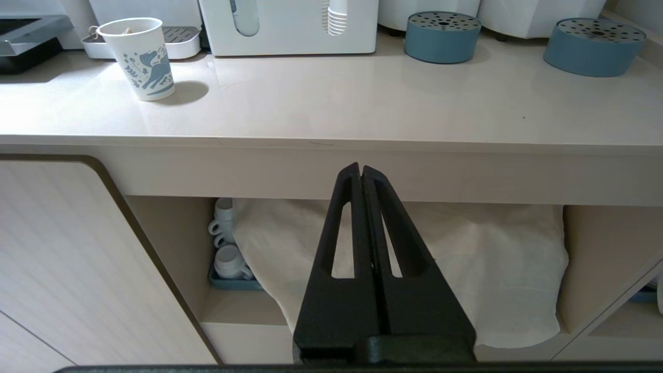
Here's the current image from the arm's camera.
The depth of the printed paper cup located at (140, 57) is 413 mm.
Looking through the camera, the surface at (114, 231) is about 505 mm away.
Of the pair the surface at (248, 309) and the surface at (112, 74), the one farther out is the surface at (248, 309).
Between the surface at (268, 260) and the surface at (102, 243), the nearer to the camera turns out to be the surface at (102, 243).
In camera coordinates, the surface at (74, 165) has a depth of 420 mm.
The range from the camera to the surface at (584, 160) is 392 mm.
